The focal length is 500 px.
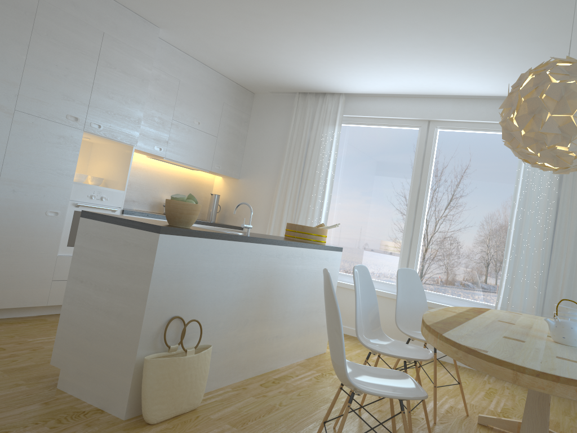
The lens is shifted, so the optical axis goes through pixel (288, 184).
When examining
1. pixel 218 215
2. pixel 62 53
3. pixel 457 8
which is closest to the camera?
pixel 457 8

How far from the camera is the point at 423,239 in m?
5.34

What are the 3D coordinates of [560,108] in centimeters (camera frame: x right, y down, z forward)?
(135, -38, 247)

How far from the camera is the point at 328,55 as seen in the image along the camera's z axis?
470cm

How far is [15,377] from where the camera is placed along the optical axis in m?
2.71

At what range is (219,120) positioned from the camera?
6.01 m

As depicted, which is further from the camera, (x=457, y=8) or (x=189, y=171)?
(x=189, y=171)

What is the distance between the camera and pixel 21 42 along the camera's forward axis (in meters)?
3.60

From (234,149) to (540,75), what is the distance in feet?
13.9

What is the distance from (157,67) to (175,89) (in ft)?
1.10

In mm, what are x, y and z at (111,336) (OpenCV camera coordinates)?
(-896, 770, 2531)

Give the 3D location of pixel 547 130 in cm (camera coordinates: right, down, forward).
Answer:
(131, -27, 251)

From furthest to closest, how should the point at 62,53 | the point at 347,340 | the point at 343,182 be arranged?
the point at 343,182 > the point at 347,340 > the point at 62,53

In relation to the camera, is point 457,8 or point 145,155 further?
point 145,155

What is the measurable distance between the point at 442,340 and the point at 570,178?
3.36 m

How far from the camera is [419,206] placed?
5.39 m

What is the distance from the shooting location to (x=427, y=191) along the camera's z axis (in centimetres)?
539

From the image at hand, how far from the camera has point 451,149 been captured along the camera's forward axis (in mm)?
5349

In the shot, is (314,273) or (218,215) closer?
(314,273)

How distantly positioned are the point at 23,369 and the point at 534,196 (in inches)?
173

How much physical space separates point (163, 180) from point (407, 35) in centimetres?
326

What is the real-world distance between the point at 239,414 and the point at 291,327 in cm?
116

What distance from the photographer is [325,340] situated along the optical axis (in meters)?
4.45
